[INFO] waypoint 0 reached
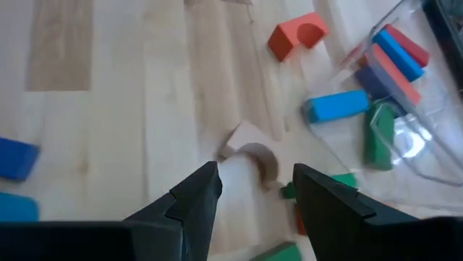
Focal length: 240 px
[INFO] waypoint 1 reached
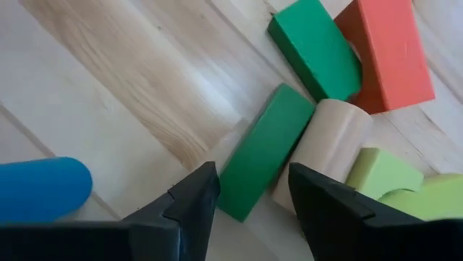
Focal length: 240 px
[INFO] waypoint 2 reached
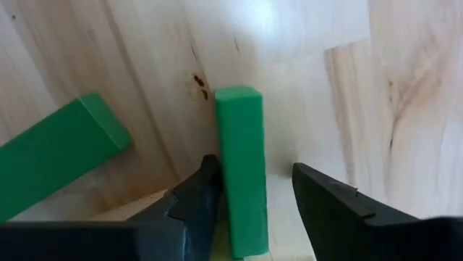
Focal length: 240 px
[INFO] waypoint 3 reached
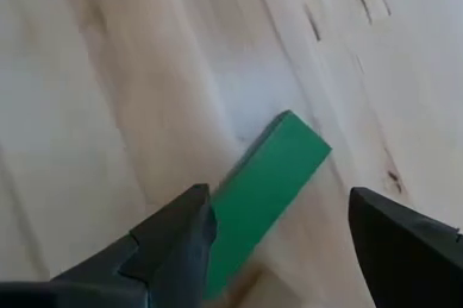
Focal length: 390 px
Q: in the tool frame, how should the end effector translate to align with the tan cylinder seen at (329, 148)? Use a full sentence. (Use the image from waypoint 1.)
The sideways and vertical offset from the gripper's axis to the tan cylinder seen at (329, 148) is 1.3 in right and 0.4 in up.
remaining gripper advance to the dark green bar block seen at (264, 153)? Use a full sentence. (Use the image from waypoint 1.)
Moving straight along its axis, the tool tip reaches the level of the dark green bar block seen at (264, 153) after 0.5 in.
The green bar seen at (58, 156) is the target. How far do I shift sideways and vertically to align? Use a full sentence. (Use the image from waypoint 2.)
The gripper is lined up with the green bar seen at (58, 156) once it moves 3.0 in left and 0.7 in up.
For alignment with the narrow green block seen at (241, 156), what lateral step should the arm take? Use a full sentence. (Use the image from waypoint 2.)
The lateral shift required before the jaws line up with the narrow green block seen at (241, 156) is 0.4 in left.
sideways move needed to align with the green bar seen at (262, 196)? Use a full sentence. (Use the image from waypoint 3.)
Lining my fingers up with the green bar seen at (262, 196) takes a sideways move of 0.2 in left.
